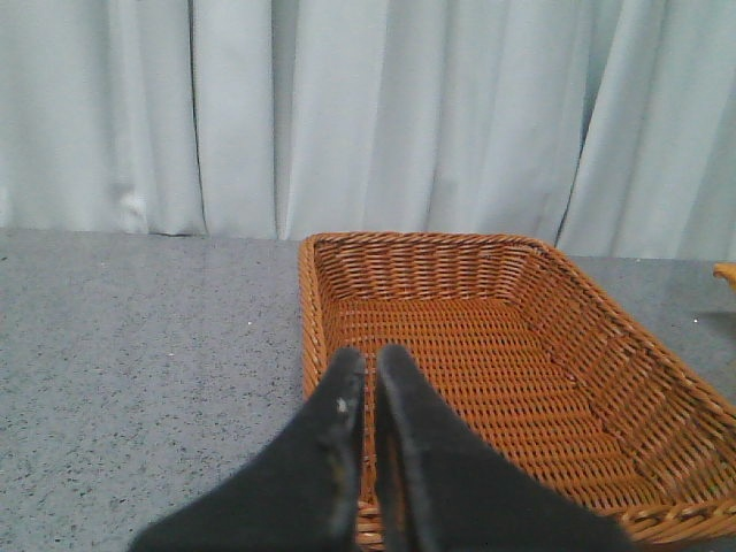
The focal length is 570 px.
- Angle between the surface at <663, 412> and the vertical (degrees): 27
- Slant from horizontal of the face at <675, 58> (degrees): 86
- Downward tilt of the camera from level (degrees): 25
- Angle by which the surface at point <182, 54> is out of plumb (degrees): 2
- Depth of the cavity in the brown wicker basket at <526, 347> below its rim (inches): 2.2
